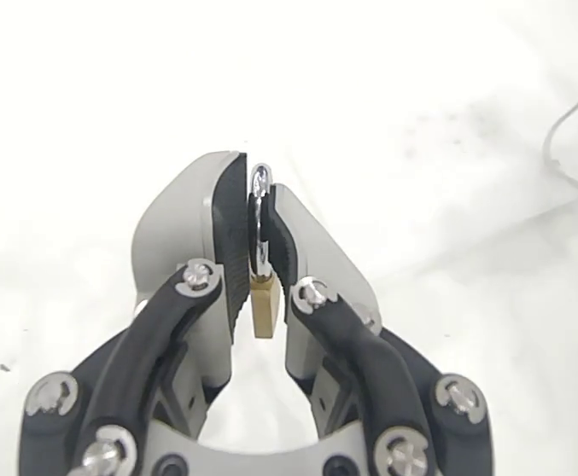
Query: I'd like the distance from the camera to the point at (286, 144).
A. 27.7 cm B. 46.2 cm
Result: A
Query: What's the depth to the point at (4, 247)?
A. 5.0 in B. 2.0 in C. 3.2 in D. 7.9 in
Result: D
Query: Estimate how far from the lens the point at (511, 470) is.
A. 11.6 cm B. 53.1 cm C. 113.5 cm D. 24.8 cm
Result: D
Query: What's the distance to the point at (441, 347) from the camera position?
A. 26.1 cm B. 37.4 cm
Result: A
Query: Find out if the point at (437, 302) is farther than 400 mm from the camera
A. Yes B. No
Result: B
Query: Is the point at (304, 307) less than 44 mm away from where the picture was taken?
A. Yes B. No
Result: B
